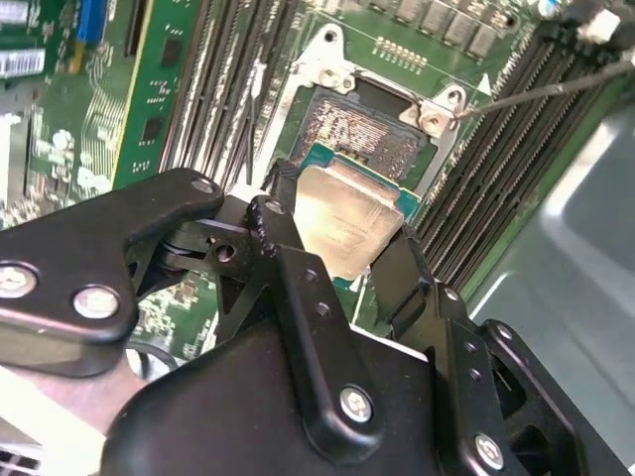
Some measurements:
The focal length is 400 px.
range to the cpu seen at x=349, y=221	0.144 meters.
pixel x=251, y=65 or pixel x=25, y=20 nearer camera	Pixel x=25, y=20.
depth order pixel x=499, y=216 vs pixel x=305, y=283 - farther	Pixel x=499, y=216.
sensor-to-pixel x=544, y=265 distance	0.171 meters.
